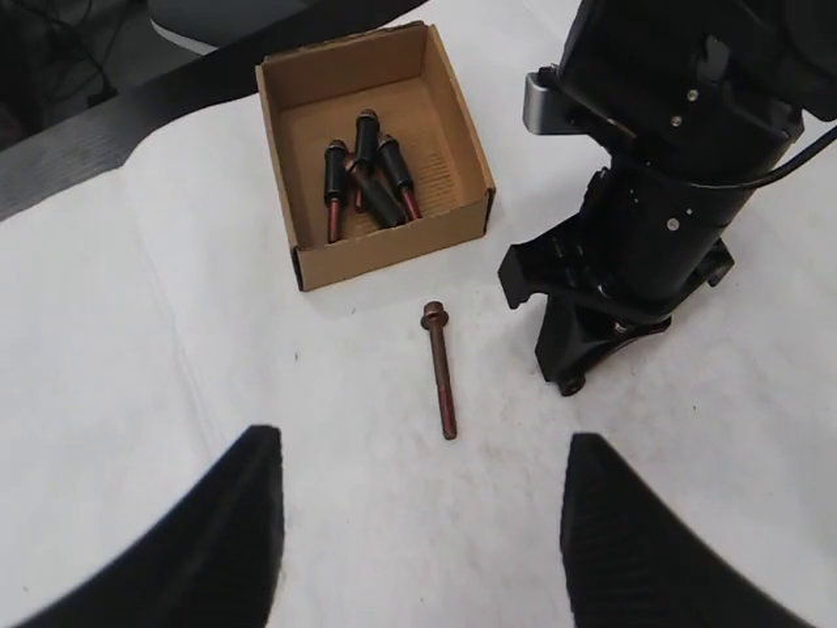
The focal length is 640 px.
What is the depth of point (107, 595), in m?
0.072
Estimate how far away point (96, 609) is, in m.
0.070
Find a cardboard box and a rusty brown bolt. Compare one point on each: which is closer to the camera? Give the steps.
Cardboard box: at (467, 148), depth: about 42.5 cm
Rusty brown bolt: at (440, 369), depth: about 37.6 cm
Comparison: 37.6 < 42.5
Answer: rusty brown bolt
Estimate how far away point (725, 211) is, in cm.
26.6
